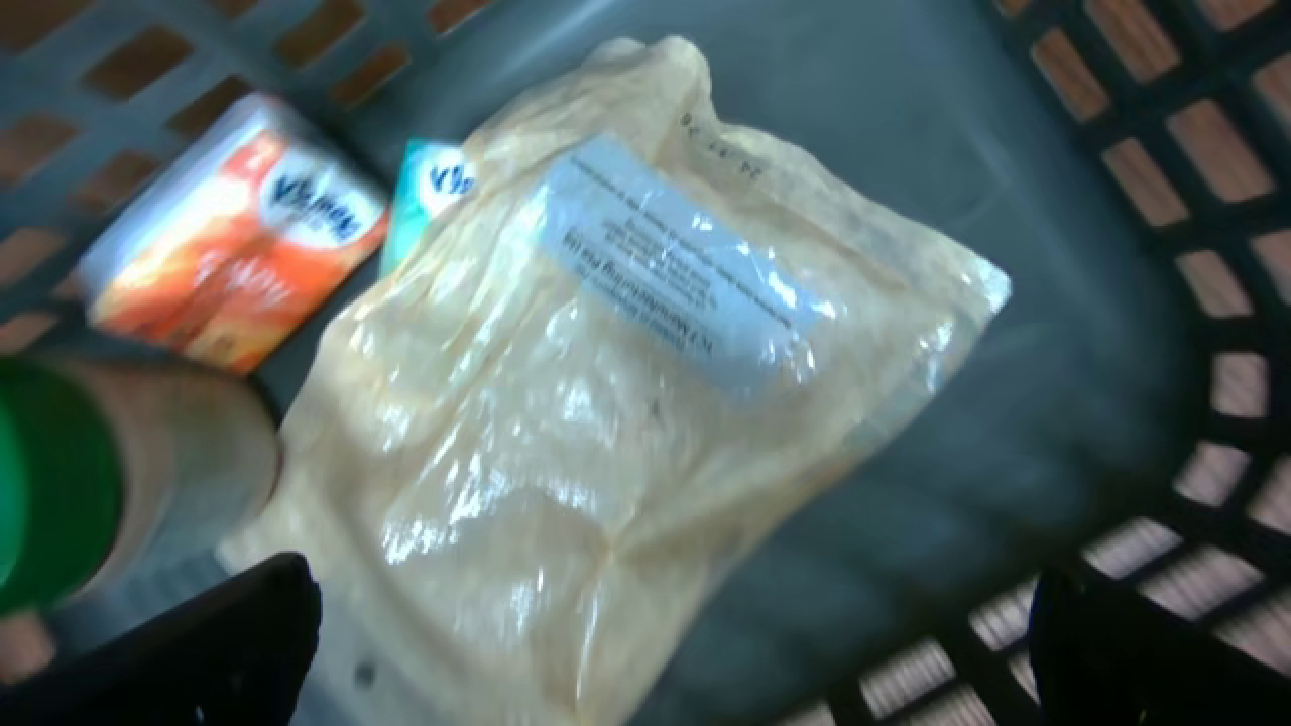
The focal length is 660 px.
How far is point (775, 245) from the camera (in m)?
0.165
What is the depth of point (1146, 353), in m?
0.189
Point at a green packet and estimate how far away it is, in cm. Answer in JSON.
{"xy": [436, 174], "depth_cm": 19.2}
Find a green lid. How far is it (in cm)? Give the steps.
Pixel: (61, 466)
Endpoints: (61, 376), (61, 597)
Size in pixels = 597 − 376 = 221 px
Actual size ≈ 5.5 cm
Depth = focal length × actual size ÷ size in pixels = 660 × 5.5 ÷ 221 = 16.4 cm
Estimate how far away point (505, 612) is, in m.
0.190
